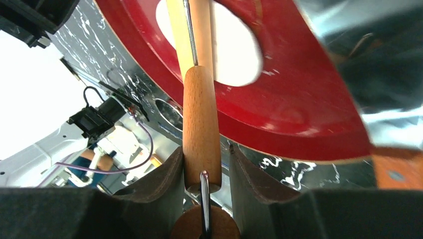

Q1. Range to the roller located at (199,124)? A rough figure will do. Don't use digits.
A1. One hundred thirty-three millimetres.

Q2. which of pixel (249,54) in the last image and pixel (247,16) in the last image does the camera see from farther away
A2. Pixel (249,54) in the last image.

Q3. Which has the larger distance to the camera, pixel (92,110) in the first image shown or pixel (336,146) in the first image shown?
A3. Pixel (92,110) in the first image shown.

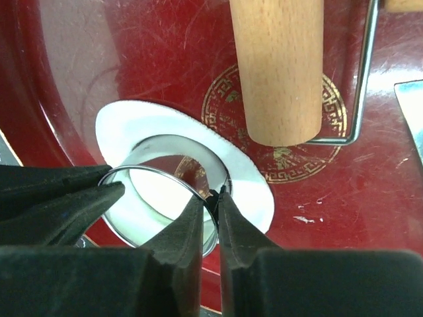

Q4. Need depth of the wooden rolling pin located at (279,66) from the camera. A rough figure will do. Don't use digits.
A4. Ninety-three millimetres.

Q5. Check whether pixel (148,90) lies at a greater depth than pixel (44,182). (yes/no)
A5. Yes.

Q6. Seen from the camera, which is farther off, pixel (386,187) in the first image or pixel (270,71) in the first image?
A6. Pixel (270,71) in the first image.

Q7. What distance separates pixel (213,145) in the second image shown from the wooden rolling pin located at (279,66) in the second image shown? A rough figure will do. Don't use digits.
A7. Sixty-nine millimetres.

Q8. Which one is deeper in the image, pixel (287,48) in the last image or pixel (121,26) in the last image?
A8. Pixel (121,26) in the last image.

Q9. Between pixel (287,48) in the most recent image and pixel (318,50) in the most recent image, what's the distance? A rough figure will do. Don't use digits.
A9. Thirteen millimetres.

